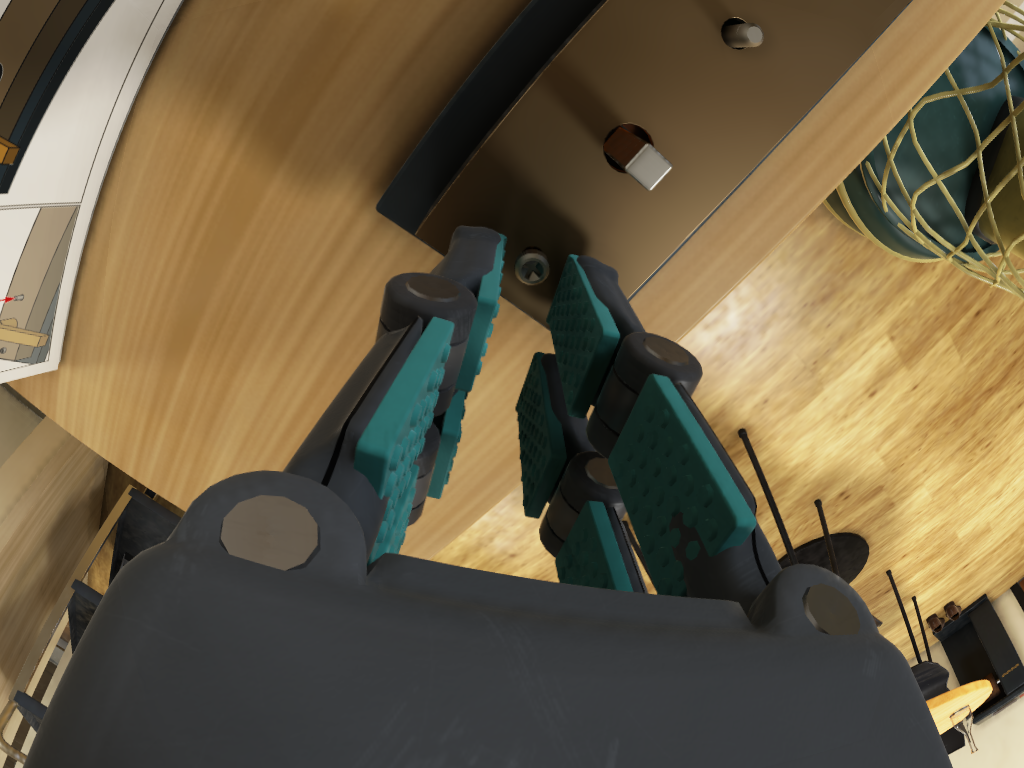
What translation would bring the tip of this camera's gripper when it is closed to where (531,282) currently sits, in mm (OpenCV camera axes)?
(5, -20, 5)

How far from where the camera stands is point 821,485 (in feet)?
4.532

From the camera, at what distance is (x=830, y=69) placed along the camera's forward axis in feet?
0.341

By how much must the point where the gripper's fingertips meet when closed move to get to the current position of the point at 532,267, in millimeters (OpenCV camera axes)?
(5, -24, 6)

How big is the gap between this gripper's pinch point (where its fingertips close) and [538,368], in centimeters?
1.3

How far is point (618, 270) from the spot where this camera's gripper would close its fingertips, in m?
0.040

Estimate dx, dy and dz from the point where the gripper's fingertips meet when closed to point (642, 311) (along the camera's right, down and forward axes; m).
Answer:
(0.052, -0.022, 0.072)

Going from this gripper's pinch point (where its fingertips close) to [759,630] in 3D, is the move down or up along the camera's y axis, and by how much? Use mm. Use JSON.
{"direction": "down", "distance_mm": 31}

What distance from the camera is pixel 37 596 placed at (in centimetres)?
103.7

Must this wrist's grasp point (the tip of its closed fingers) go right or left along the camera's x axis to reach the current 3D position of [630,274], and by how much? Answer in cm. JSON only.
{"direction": "right", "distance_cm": 3.3}

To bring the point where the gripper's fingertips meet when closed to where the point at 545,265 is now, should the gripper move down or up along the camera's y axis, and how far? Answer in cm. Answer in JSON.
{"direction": "up", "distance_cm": 2.4}

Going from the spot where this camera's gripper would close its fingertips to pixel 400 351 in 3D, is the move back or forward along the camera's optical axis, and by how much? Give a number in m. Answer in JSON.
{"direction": "back", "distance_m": 0.061}

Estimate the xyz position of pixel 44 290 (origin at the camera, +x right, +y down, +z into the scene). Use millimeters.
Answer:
(-216, -43, 171)

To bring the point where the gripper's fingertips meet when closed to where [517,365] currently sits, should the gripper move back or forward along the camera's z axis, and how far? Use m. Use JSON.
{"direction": "forward", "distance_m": 0.087}

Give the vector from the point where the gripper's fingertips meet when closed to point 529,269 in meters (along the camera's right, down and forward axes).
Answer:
(0.005, -0.024, 0.007)

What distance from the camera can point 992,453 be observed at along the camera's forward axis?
4.391 ft

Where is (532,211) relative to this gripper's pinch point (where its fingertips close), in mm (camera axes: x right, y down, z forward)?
(5, -38, 2)
